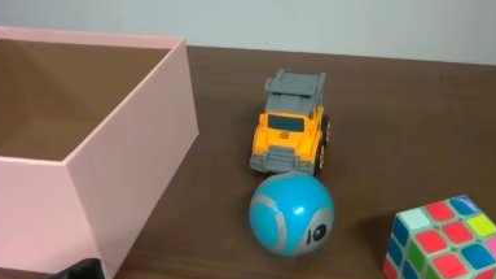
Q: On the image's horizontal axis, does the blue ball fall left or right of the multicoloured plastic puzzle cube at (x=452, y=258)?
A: left
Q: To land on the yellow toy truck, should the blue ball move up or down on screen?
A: up
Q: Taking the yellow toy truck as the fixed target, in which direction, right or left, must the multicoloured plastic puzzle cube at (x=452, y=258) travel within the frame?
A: left
